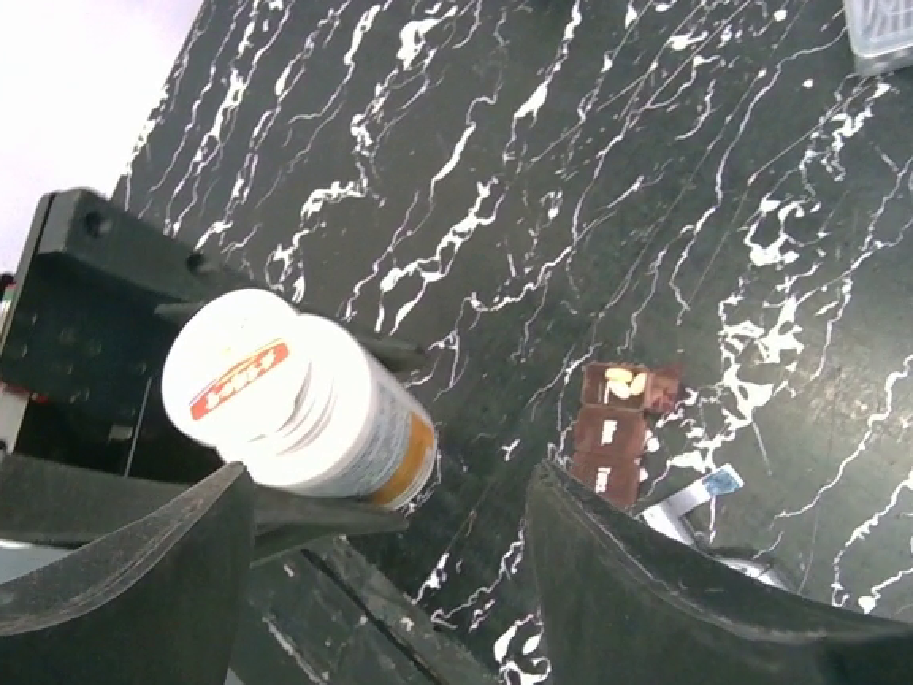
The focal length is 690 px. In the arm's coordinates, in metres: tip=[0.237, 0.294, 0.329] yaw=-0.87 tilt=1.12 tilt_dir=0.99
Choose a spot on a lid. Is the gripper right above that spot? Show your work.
Lid: pixel (235, 368)
Spot straight below the gripper: (652, 493)
Gap right in the picture ≈ -0.038 m
Gap up in the picture ≈ 0.027 m
Picture right, in the arm's axes = (cos(yaw), sin(yaw)) = (cos(-0.87), sin(-0.87)) = (0.645, -0.764)
Picture up, in the arm's axes = (-sin(yaw), cos(yaw)) = (0.764, 0.645)
Move = gap right * picture right + gap up * picture up = -0.038 * (0.645, -0.764) + 0.027 * (0.764, 0.645) = (-0.004, 0.046) m
Target = tip + move = (0.237, 0.294) + (-0.004, 0.046) = (0.233, 0.340) m
Length of the move = sqrt((-0.004)^2 + 0.046^2) = 0.046 m
Lined up (within 0.02 m)? 0.046 >= 0.02, so no
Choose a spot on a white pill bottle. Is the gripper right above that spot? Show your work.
White pill bottle: pixel (281, 395)
Spot straight below the gripper: (652, 493)
Gap right in the picture ≈ -0.026 m
Gap up in the picture ≈ 0.019 m
Picture right, in the arm's axes = (cos(yaw), sin(yaw)) = (cos(-0.87), sin(-0.87)) = (0.645, -0.764)
Picture up, in the arm's axes = (-sin(yaw), cos(yaw)) = (0.764, 0.645)
Move = gap right * picture right + gap up * picture up = -0.026 * (0.645, -0.764) + 0.019 * (0.764, 0.645) = (-0.002, 0.032) m
Target = tip + move = (0.237, 0.294) + (-0.002, 0.032) = (0.235, 0.326) m
Length of the move = sqrt((-0.002)^2 + 0.032^2) = 0.032 m
Lined up (within 0.02 m)? 0.032 >= 0.02, so no
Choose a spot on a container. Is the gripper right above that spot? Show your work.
Container: pixel (907, 32)
Spot straight below the gripper: (652, 493)
Gap right in the picture ≈ 0.149 m
Gap up in the picture ≈ 0.230 m
Picture right, in the arm's axes = (cos(yaw), sin(yaw)) = (cos(-0.87), sin(-0.87)) = (0.645, -0.764)
Picture up, in the arm's axes = (-sin(yaw), cos(yaw)) = (0.764, 0.645)
Move = gap right * picture right + gap up * picture up = 0.149 * (0.645, -0.764) + 0.230 * (0.764, 0.645) = (0.272, 0.035) m
Target = tip + move = (0.237, 0.294) + (0.272, 0.035) = (0.509, 0.329) m
Length of the move = sqrt(0.272^2 + 0.035^2) = 0.274 m
Lined up (within 0.02 m)? 0.274 >= 0.02, so no
